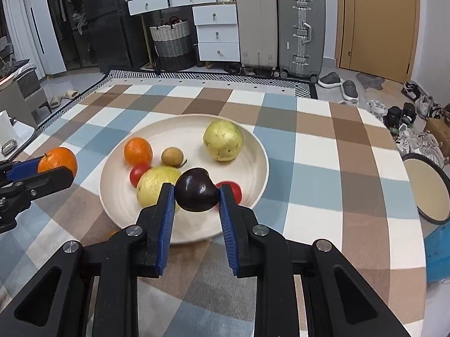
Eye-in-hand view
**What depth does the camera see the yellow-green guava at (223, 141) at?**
24.4 centimetres

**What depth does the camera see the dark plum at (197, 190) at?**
11.8 centimetres

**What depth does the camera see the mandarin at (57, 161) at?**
16.1 centimetres

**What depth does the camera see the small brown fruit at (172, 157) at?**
26.3 centimetres

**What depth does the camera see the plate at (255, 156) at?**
25.8 centimetres

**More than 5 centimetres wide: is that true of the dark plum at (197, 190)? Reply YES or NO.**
NO

